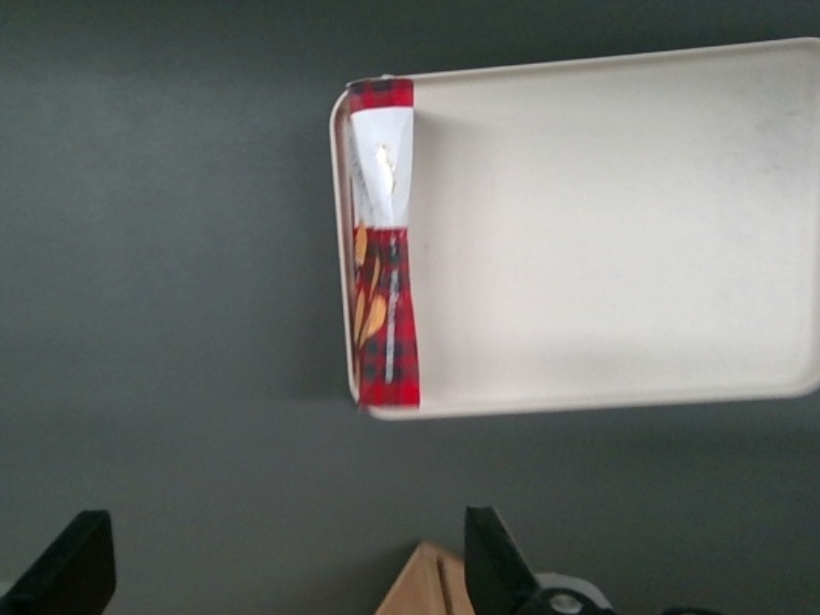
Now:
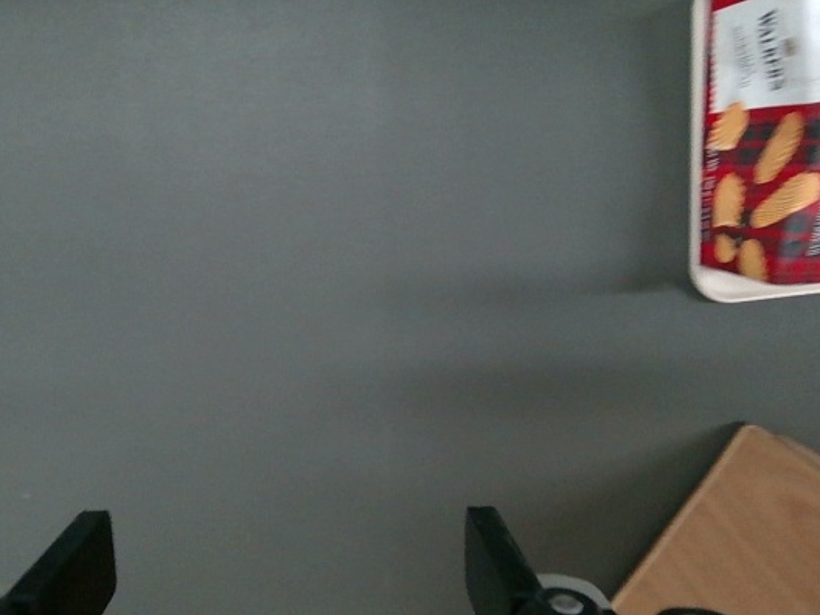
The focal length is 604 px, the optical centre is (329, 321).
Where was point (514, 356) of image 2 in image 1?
[185, 459]
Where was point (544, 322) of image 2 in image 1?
[212, 425]
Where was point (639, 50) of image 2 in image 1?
[285, 162]
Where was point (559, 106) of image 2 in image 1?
[213, 211]
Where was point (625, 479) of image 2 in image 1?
[306, 595]
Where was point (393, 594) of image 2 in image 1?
out of view
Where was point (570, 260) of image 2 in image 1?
[233, 363]
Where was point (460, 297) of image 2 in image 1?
[127, 394]
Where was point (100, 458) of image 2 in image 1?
out of view
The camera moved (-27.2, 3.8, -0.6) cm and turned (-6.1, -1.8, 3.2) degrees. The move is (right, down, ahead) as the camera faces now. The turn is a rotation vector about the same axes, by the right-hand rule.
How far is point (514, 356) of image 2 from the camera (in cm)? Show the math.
Same point in image 1: (185, 459)
Lens distortion: small
With the camera's turn undone = (185, 459) rotated by (6.1, 1.8, -3.2) degrees = (213, 399)
Shift in x = 213 - 514 = -301 px
Pixels from centre = 213 - 329 = -116 px
Depth = (focal length × move right - pixels from centre × move ahead) / shift = (604 × (-27.2) - (-116) × (-0.6)) / (-301) = (-16428.8 - 69.6) / (-301) = -16498.4 / (-301) = 54.8 cm
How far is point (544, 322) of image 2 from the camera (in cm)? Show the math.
Same point in image 1: (212, 425)
Lens distortion: small
With the camera's turn undone = (212, 425) rotated by (6.1, 1.8, -3.2) degrees = (237, 365)
Shift in x = 237 - 544 = -307 px
Pixels from centre = 237 - 329 = -92 px
Depth = (focal length × move right - pixels from centre × move ahead) / shift = (604 × (-27.2) - (-92) × (-0.6)) / (-307) = (-16428.8 - 55.2) / (-307) = -16484 / (-307) = 53.7 cm
